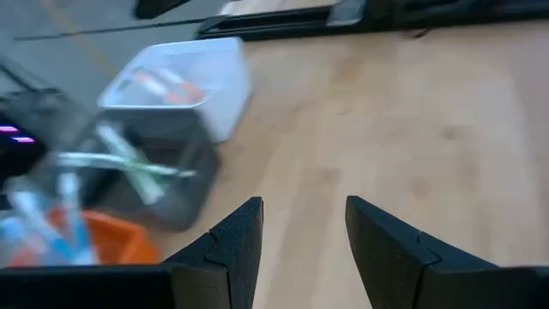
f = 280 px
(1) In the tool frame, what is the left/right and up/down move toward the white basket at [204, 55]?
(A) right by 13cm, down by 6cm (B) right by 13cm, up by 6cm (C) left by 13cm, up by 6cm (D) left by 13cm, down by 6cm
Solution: C
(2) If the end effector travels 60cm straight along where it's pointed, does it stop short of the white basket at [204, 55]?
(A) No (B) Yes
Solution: A
